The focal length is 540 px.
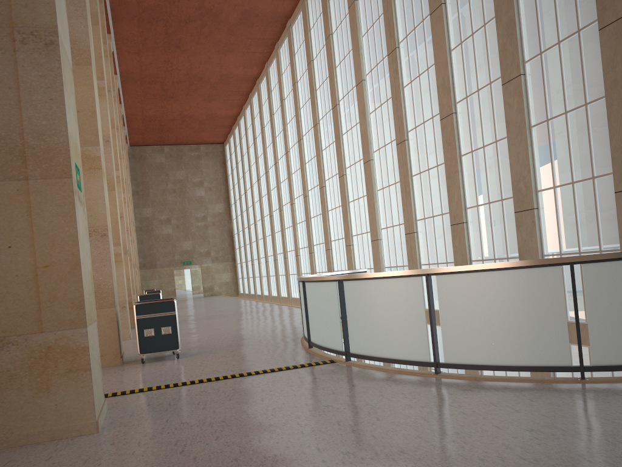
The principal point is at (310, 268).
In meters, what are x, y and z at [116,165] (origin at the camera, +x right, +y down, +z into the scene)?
(-9.53, -5.04, 26.31)

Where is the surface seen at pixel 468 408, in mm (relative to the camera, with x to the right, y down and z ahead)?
(1996, 1765, 6806)

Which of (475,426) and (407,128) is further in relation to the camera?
(407,128)

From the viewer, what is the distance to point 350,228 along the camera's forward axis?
2667 cm

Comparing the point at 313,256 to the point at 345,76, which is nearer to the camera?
the point at 345,76

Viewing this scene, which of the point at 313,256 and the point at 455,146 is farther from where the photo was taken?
the point at 313,256

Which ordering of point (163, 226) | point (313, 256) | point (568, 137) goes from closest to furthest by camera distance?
point (568, 137)
point (313, 256)
point (163, 226)

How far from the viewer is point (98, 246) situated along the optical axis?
44.7ft

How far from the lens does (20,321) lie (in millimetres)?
7193

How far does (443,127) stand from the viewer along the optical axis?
17687mm

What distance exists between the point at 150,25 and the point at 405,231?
854 inches

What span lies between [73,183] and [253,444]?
431 centimetres

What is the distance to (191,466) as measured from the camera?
5667mm

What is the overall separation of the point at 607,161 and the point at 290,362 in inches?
324

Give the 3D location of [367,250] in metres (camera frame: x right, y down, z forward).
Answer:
(2.63, -0.87, 25.15)

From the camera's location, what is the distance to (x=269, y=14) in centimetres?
3213

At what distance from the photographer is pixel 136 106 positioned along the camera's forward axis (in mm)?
46145

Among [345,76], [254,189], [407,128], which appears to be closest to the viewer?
[407,128]

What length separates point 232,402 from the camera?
8362mm

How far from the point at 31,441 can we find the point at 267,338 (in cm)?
941

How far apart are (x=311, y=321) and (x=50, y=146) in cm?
707

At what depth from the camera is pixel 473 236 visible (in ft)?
55.5

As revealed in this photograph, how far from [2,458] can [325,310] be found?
664cm
